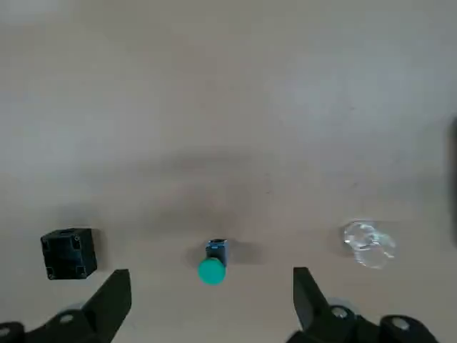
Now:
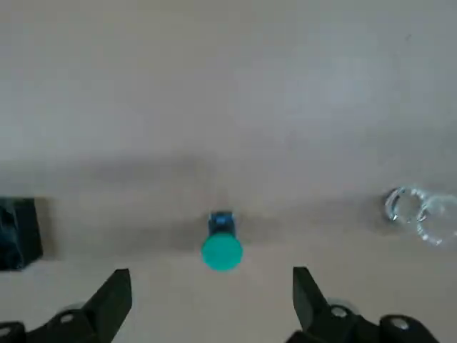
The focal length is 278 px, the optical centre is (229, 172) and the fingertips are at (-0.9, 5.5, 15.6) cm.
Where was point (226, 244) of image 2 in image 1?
[214, 267]
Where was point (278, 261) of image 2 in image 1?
[260, 279]
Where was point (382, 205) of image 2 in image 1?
[342, 234]
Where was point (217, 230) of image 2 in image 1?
[211, 255]
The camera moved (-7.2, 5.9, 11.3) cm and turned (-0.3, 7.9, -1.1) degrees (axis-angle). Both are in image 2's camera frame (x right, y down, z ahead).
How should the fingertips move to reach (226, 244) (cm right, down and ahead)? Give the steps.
In image 1: (214, 267)
Lens distortion: small
With the camera's turn undone = (214, 267) rotated by (0.3, -7.9, 1.1) degrees = (173, 266)
Parallax in x = 173 − 226 = -53 px
Pixels from centre = 173 − 229 = -56 px
Depth = (focal length × move right − pixels from centre × move ahead) / parallax = (278 × (-7.2) − (-56) × 11.3) / (-53) = (-2001.6 − (-632.8)) / (-53) = -1368.8 / (-53) = 25.8 cm
Right of the camera = (x − centre x) × depth / focal length = (226 − 229) × 25.8 / 278 = -0.3 cm
Down from the camera = (y − centre y) × depth / focal length = (244 − 172) × 25.8 / 278 = 6.7 cm
From the fingertips = (right, down, depth) − fingertips = (-0.3, 6.7, 25.8) − (-0.9, 5.5, 15.6) = (0.6, 1.2, 10.2) cm
Between the fingers? no
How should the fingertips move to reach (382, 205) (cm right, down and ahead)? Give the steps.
In image 1: (342, 234)
Lens distortion: small
With the camera's turn undone = (342, 234) rotated by (0.3, -7.9, 1.1) degrees = (298, 231)
Parallax in x = 298 − 382 = -84 px
Pixels from centre = 298 − 229 = 69 px
Depth = (focal length × move right − pixels from centre × move ahead) / parallax = (278 × (-7.2) − 69 × 11.3) / (-84) = (-2001.6 − 779.7) / (-84) = -2781.3 / (-84) = 33.1 cm
Right of the camera ≈ 18.4 cm
Down from the camera ≈ 3.9 cm
From the fingertips = (right, down, depth) − fingertips = (18.4, 3.9, 33.1) − (-0.9, 5.5, 15.6) = (19.3, -1.6, 17.5) cm
Between the fingers? no
